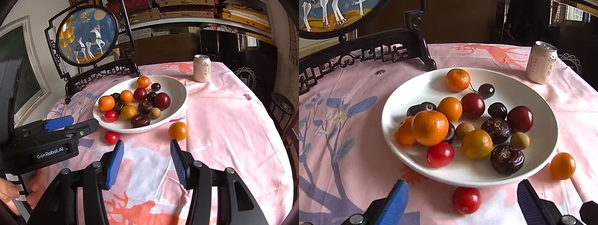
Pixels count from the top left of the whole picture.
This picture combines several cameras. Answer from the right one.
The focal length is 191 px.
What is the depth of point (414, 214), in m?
0.186
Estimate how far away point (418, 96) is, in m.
0.317
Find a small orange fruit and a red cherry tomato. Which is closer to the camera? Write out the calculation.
Small orange fruit: pixel (563, 165), depth ≈ 21.4 cm
Red cherry tomato: pixel (466, 199), depth ≈ 18.1 cm
Comparison: 18.1 < 21.4
Closer: red cherry tomato
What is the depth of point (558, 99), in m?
0.353
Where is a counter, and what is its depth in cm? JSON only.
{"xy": [307, 152], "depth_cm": 22.7}
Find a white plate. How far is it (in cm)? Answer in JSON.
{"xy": [547, 109], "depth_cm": 28.5}
